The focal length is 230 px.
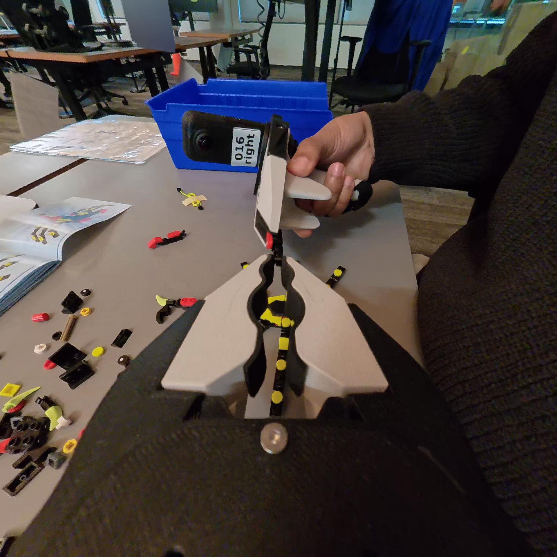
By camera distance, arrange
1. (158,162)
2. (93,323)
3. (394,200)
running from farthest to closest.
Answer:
(158,162) > (394,200) > (93,323)

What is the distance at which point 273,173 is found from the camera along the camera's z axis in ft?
0.548

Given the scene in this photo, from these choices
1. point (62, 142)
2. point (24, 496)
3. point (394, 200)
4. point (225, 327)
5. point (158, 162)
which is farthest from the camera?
point (62, 142)

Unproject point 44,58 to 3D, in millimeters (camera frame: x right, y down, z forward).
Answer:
(-1516, -1428, 1515)

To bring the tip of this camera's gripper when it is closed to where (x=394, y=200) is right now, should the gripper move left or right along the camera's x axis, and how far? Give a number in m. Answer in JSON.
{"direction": "right", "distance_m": 0.184}

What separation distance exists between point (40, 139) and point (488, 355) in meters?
0.821

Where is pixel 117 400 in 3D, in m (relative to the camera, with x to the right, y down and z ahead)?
(-0.042, 0.032, 0.061)

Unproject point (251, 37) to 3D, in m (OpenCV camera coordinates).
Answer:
(-0.436, -3.878, 3.757)

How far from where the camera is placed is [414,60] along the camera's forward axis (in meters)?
1.667

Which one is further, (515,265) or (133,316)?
(133,316)

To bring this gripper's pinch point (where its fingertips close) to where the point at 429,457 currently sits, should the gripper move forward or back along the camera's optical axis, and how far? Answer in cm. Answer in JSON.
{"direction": "back", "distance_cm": 10.2}

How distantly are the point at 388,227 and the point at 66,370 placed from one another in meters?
0.370

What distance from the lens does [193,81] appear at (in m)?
0.477

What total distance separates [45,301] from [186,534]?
0.947 ft

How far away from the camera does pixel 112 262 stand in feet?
0.877

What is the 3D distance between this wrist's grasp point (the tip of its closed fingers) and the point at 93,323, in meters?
0.189

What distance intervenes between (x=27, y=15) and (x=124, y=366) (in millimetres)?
2684

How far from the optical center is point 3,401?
17.1 centimetres

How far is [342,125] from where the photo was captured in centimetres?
23.1

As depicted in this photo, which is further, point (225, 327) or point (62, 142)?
point (62, 142)

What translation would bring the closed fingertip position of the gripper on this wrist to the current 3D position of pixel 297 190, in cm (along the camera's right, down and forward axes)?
(1.4, -5.2, 2.5)

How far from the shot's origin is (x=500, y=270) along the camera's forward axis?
0.541 feet

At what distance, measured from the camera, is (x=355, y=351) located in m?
0.074

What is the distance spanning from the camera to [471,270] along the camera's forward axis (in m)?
0.193

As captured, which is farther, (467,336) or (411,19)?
(411,19)

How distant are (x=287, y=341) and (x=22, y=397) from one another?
196mm

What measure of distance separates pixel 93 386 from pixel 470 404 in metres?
0.261
